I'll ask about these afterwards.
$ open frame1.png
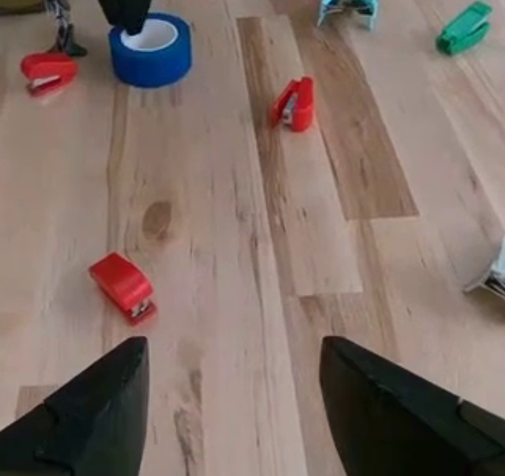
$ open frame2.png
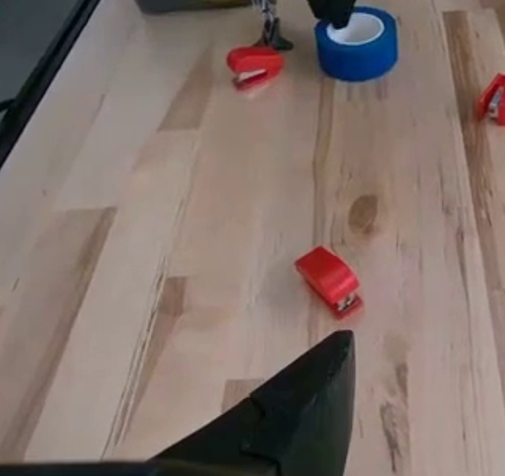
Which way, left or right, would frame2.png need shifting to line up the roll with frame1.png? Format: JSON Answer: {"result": "left"}
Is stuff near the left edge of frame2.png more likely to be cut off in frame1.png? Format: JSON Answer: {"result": "yes"}
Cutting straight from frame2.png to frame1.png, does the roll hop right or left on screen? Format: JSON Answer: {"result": "left"}
